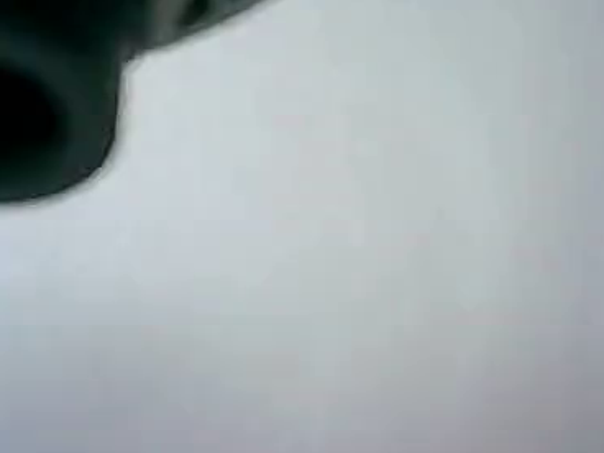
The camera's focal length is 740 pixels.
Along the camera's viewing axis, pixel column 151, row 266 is 0.19 meters out.
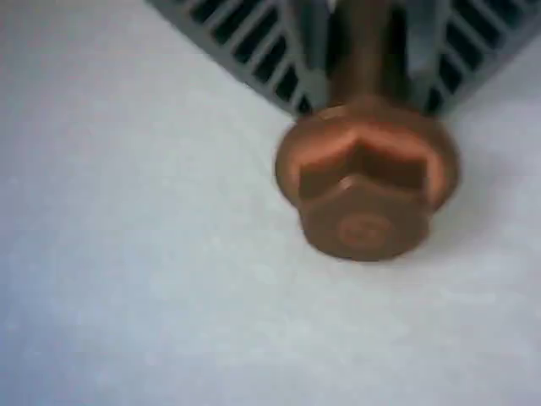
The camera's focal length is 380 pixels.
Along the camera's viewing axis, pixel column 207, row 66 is 0.12 meters out.
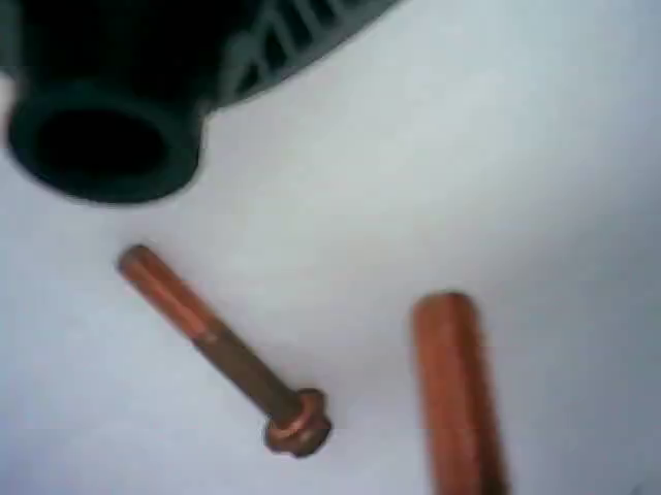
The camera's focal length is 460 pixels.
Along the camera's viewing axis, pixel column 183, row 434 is 0.21 meters out.
